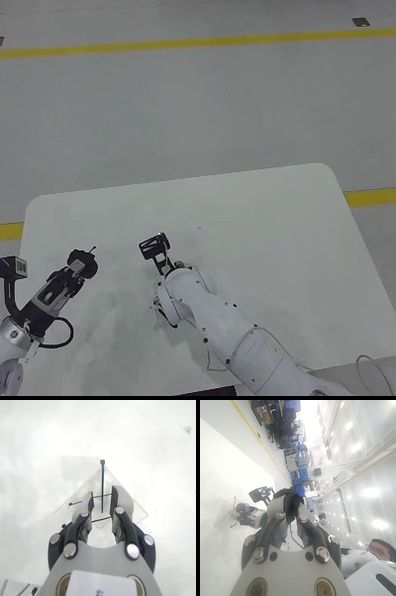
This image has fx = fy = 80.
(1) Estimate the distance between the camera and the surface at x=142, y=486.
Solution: 14.4 centimeters
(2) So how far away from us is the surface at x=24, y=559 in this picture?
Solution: 19.3 centimeters
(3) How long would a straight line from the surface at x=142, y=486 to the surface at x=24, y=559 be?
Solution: 28.3 centimeters
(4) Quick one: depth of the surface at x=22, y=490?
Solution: 14.7 centimeters
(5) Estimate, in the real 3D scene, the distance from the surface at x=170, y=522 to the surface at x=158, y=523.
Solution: 2.5 centimeters
